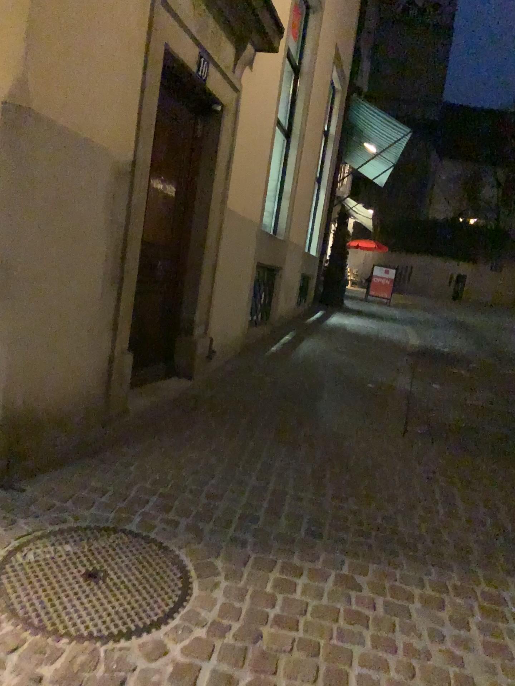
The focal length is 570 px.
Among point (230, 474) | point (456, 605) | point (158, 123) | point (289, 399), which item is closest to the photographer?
point (456, 605)

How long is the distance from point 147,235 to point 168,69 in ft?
3.58

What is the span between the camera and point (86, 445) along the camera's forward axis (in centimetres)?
316

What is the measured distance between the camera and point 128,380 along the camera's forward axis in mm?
4180

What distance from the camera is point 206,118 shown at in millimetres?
4621

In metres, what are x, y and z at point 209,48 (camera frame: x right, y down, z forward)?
(-0.35, -2.14, 4.25)

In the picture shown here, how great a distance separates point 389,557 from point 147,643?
45.4 inches

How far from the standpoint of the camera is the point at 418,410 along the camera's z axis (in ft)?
15.9

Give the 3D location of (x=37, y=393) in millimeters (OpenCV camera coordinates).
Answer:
(-1060, 283, 2756)

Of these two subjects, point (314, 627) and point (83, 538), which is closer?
point (314, 627)

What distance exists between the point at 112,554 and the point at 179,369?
2661mm

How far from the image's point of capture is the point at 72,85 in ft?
8.61

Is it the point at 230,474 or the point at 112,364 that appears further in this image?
the point at 112,364

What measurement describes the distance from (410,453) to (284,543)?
162cm

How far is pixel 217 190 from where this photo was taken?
491cm

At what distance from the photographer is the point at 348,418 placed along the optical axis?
441cm

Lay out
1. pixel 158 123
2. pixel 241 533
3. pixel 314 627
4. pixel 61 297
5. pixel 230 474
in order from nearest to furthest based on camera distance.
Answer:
pixel 314 627 < pixel 241 533 < pixel 61 297 < pixel 230 474 < pixel 158 123

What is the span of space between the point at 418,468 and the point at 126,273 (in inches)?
85.4

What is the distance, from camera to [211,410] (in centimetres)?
414

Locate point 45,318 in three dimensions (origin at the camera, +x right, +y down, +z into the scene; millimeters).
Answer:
(-1001, -79, 2703)

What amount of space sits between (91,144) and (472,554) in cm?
268

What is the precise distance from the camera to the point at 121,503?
2.65 m

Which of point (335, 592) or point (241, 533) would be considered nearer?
point (335, 592)
